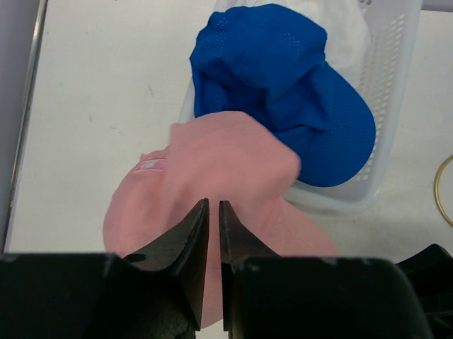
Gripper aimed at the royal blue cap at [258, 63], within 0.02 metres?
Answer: no
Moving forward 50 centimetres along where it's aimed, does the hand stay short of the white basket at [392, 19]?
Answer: no
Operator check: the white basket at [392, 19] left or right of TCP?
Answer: Right, no doubt.
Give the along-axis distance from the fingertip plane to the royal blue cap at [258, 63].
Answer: The royal blue cap at [258, 63]: 17.2 centimetres.
